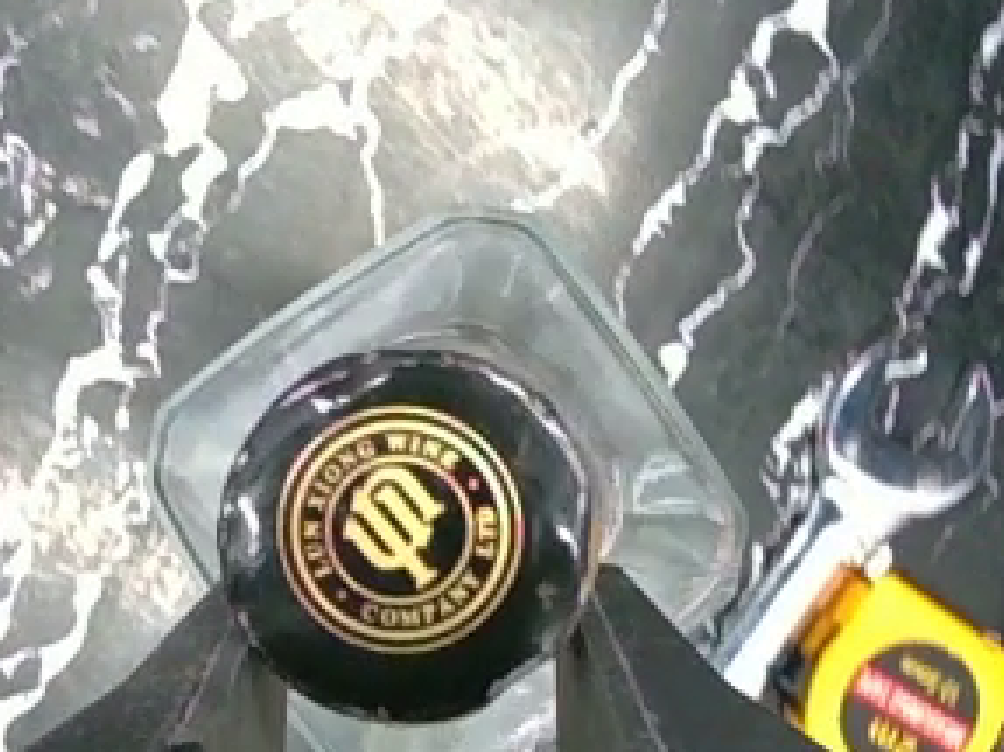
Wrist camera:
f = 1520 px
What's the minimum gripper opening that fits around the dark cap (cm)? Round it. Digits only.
3
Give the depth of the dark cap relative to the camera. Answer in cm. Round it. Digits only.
12
